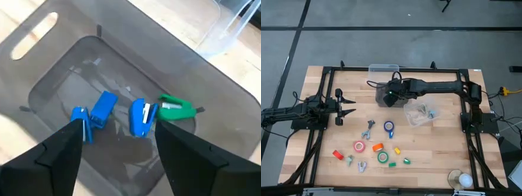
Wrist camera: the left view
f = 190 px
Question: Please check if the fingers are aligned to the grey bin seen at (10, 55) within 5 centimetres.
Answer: Nope.

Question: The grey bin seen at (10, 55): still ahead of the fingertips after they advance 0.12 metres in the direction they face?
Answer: Nope.

